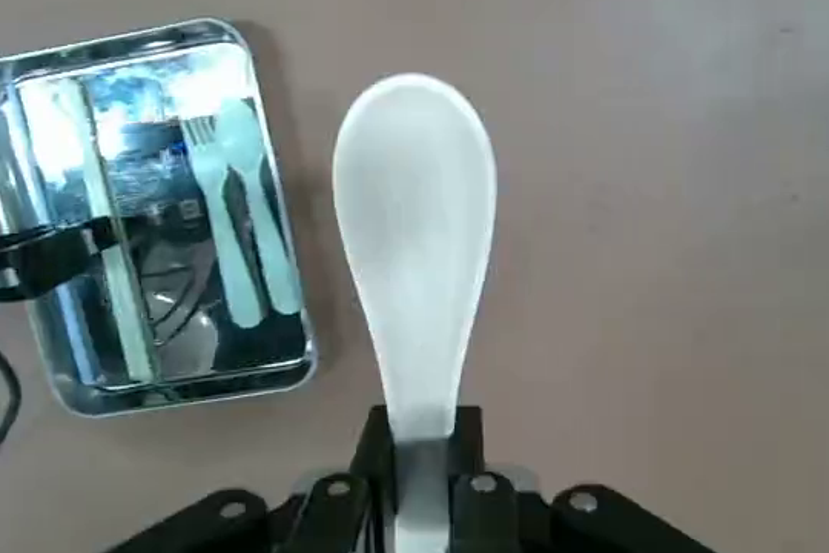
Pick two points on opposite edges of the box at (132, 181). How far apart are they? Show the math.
Physical size ≈ 27.0 cm
Edge pixels: (101, 39), (181, 403)
Apparent size = √((181 - 101)² + (403 - 39)²) = 373 px
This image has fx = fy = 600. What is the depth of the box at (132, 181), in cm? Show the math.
Distance from the camera = focal length × physical size / apparent size = 600 × 27.0 / 373 = 43.4 cm
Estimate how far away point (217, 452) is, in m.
0.47
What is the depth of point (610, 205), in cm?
41.7
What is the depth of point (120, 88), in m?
0.42
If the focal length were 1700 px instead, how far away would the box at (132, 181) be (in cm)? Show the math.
Distance from the camera = focal length × physical size / apparent size = 1700 × 27.0 / 373 = 123.1 cm
